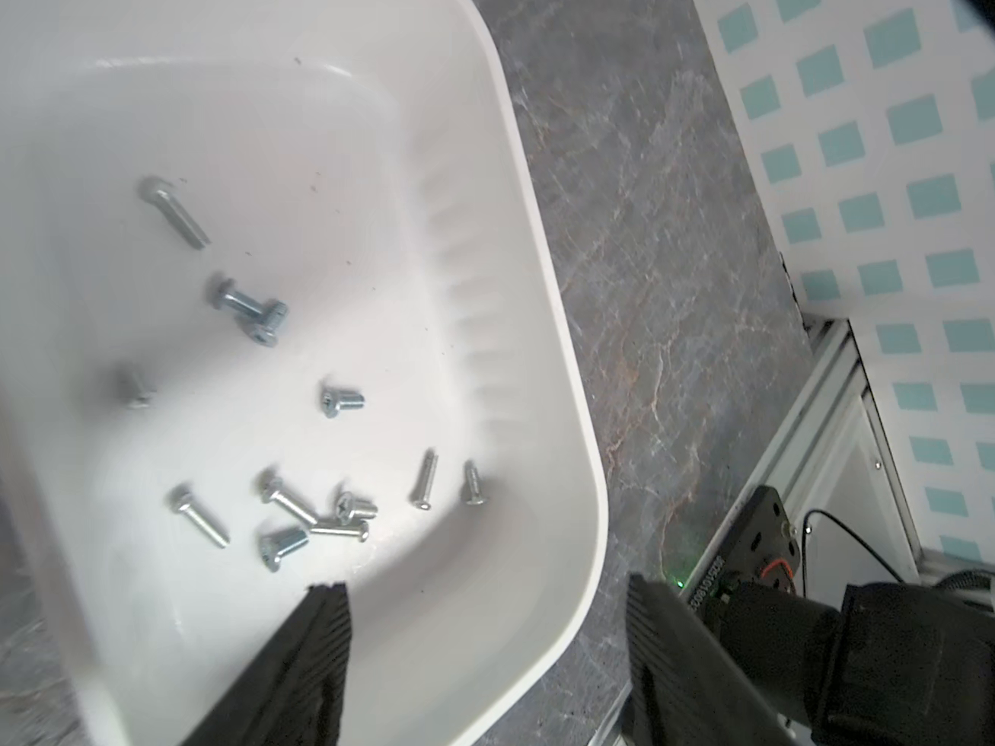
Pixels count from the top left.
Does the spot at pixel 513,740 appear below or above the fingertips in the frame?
Below
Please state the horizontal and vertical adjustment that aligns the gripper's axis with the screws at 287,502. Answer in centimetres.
Left by 7.1 cm, then down by 5.0 cm
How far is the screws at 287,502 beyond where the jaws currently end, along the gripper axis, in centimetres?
7.8 cm
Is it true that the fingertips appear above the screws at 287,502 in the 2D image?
No
